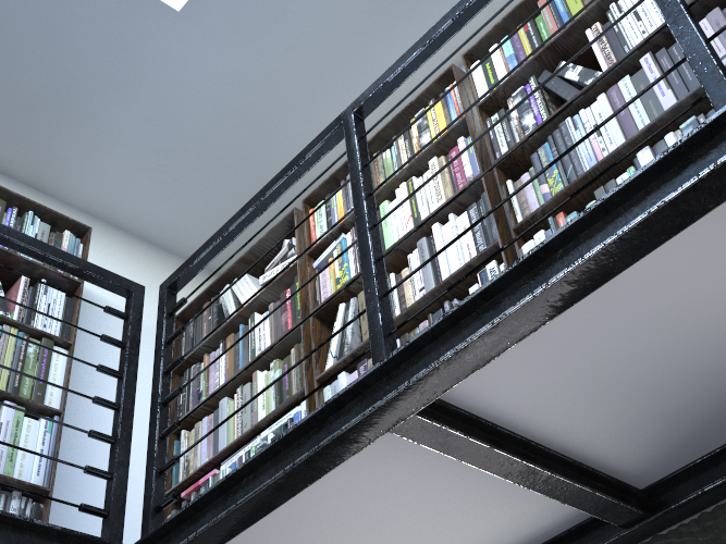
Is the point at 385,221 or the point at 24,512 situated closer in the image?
the point at 24,512

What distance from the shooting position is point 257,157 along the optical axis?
13.6 ft

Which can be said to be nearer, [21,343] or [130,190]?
[21,343]

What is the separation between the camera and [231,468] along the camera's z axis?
3.53m

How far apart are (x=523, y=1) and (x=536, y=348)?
5.56ft

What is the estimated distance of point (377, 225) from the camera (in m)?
2.21

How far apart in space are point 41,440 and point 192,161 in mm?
1427

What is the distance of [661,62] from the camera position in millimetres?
2646

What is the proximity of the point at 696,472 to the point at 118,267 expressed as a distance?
2.73 metres

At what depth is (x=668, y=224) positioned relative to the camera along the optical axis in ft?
5.13

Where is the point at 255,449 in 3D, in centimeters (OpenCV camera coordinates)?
(-38, 62, 342)

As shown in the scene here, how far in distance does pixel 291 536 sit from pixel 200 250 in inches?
34.2

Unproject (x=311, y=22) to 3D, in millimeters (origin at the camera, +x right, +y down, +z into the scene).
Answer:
(-198, -963, 3657)

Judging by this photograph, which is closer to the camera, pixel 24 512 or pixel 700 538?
pixel 700 538

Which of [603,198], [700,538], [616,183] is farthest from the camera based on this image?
[616,183]

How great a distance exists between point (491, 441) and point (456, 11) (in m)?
1.00

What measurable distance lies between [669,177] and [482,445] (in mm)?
744

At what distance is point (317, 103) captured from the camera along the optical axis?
3.96m

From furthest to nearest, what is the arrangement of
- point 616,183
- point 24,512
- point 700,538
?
point 24,512
point 616,183
point 700,538

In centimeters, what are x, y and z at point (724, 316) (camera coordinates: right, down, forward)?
(71, 9, 190)

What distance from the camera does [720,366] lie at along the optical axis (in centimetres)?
203

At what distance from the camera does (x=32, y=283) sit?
143 inches

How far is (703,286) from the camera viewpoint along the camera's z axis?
1.82 m
